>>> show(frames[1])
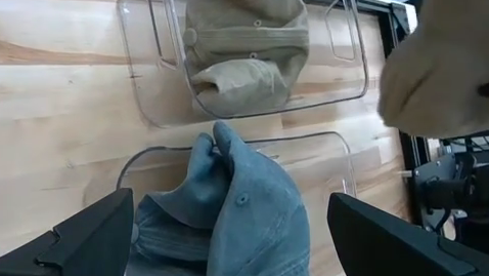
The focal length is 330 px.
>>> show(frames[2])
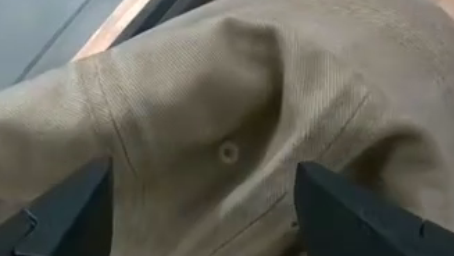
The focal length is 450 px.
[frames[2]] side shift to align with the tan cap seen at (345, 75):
right 3.3 cm
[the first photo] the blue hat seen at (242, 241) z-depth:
21.4 cm
